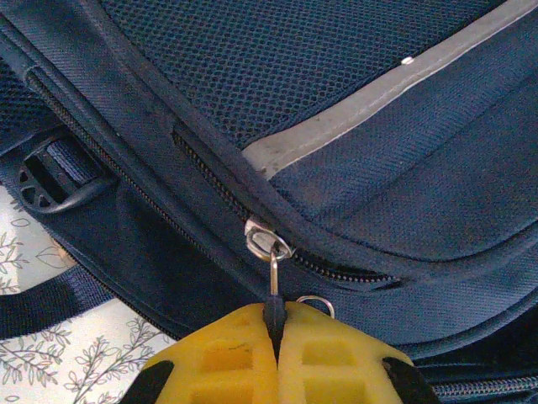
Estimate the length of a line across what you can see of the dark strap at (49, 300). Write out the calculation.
True size ≈ 2.2 cm
Endpoints: (42, 283), (58, 322)
Apparent size = √((58 − 42)² + (322 − 283)²) = 42 px
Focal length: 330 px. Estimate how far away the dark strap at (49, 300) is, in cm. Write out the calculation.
Depth = focal length × true size / apparent size = 330 × 2.2 / 42 = 17.3 cm
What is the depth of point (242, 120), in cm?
8.3
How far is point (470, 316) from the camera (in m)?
0.098
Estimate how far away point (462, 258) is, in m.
0.085
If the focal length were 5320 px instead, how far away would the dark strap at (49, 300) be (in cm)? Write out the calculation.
Depth = focal length × true size / apparent size = 5320 × 2.2 / 42 = 278.7 cm
